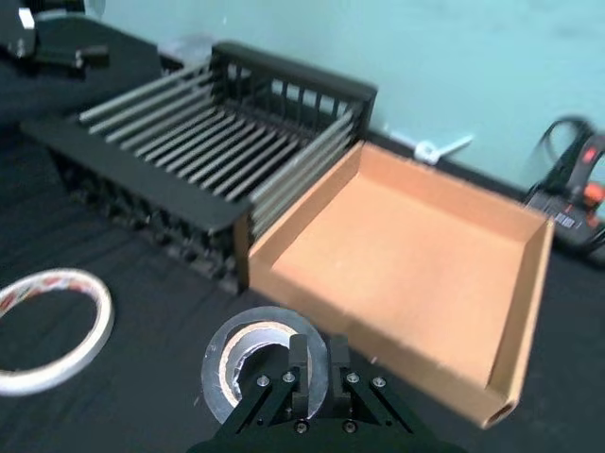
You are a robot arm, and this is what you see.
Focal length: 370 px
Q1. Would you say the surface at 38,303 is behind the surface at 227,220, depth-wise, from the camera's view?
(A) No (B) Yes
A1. B

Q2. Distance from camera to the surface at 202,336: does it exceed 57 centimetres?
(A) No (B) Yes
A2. A

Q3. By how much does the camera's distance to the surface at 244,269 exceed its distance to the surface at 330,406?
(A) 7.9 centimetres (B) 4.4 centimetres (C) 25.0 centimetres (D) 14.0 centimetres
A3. B

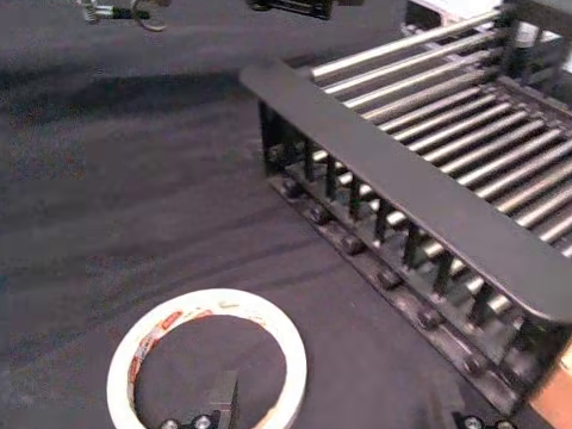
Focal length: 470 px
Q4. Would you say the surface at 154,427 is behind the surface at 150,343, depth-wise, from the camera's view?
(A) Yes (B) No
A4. B

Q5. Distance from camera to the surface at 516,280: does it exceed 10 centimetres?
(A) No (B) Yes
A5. B

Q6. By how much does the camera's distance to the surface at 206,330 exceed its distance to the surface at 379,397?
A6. 3.5 centimetres.

